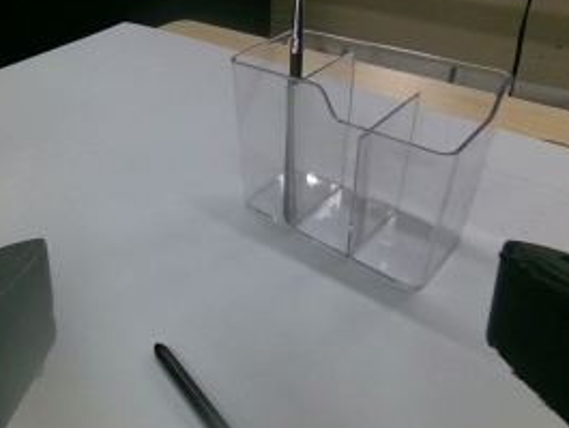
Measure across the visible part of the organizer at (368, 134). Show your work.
Physical size: about 11.3 cm
Opposite edges: (318, 241), (378, 45)
Apparent size = sqrt((378 - 318)^2 + (241 - 45)^2) = 205 px
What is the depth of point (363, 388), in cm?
20.8
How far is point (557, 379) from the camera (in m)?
0.07
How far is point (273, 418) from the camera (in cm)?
20.2
